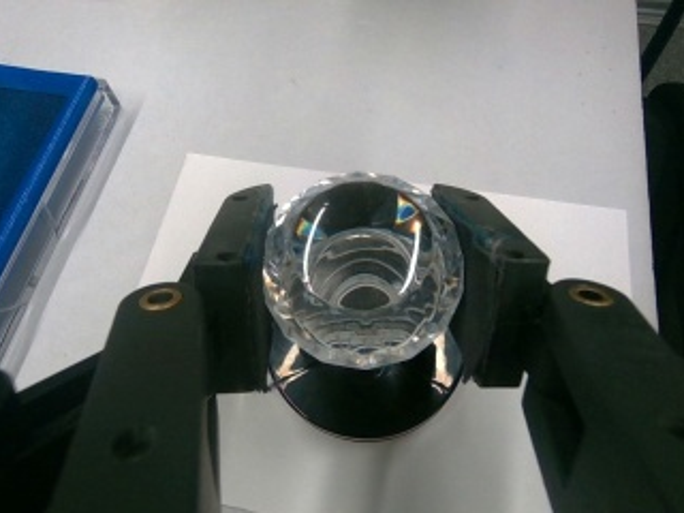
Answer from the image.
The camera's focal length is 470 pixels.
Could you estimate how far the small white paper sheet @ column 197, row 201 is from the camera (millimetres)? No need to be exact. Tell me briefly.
156 millimeters.
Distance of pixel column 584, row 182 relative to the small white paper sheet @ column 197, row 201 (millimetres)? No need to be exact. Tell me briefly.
It's about 129 millimeters.
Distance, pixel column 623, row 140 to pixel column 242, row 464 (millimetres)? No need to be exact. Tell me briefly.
About 160 millimeters.
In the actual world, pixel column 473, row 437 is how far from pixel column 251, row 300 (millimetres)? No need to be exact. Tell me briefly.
Straight line: 79 millimeters.
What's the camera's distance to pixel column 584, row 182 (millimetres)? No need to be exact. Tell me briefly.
I'd estimate 155 millimeters.
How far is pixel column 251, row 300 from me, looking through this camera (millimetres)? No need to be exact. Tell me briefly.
Close to 82 millimeters.
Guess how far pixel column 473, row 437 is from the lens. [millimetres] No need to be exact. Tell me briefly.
126 millimeters or so.
